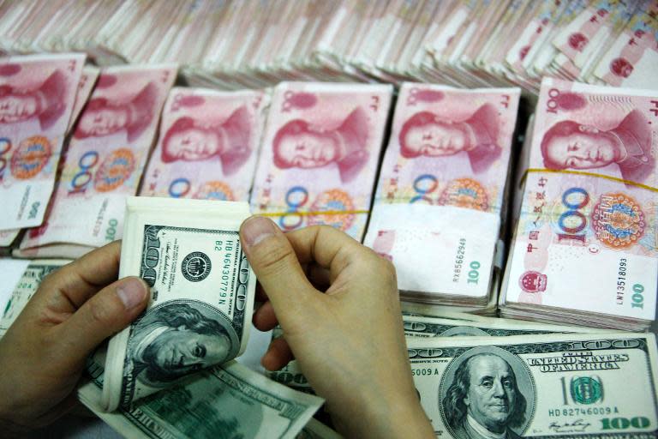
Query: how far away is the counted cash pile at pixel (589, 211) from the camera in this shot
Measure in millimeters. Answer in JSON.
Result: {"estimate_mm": 495}
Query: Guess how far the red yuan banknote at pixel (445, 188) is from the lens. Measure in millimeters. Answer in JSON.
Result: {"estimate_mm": 522}
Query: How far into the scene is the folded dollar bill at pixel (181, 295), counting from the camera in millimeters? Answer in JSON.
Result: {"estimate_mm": 427}
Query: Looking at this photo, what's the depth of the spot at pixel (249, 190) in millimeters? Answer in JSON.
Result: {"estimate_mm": 556}
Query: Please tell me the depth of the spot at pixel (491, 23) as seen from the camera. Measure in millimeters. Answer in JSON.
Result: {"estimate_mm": 571}
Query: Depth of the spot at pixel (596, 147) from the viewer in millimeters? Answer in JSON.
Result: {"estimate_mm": 511}
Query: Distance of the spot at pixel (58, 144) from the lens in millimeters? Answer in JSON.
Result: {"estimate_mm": 585}
